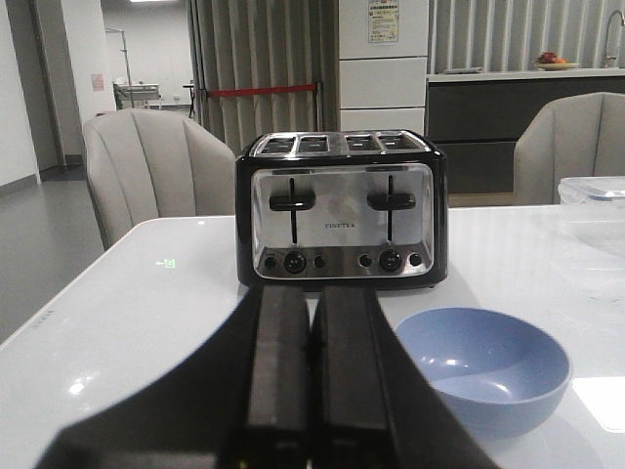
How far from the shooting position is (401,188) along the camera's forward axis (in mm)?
559

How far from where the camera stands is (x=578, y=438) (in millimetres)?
359

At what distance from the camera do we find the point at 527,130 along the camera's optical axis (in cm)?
165.9

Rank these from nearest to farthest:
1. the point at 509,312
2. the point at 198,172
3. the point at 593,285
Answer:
the point at 509,312
the point at 593,285
the point at 198,172

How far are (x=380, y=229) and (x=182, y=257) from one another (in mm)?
332

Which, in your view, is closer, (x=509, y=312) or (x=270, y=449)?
(x=270, y=449)

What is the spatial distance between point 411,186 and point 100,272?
45.9cm

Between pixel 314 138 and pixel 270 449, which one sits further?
pixel 314 138

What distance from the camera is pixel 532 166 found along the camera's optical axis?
1628 mm

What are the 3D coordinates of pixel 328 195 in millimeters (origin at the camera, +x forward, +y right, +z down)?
(565, 18, -20)

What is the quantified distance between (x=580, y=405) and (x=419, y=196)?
0.854 feet

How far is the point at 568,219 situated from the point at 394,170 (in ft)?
1.542

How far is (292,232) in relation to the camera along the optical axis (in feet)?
1.894

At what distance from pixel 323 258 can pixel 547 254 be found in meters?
0.349

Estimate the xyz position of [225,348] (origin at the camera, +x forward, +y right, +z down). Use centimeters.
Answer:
(8.9, -1.6, 2.5)

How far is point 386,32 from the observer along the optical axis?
10.682 feet

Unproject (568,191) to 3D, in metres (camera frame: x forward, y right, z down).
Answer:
(0.773, 0.409, -0.033)

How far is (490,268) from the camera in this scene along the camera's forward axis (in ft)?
2.175

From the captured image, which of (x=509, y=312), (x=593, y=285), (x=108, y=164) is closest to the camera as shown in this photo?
(x=509, y=312)

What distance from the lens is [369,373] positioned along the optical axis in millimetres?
84

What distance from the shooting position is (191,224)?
2.968 feet

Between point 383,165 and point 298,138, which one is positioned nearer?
point 383,165

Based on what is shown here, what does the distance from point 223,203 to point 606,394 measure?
4.515ft
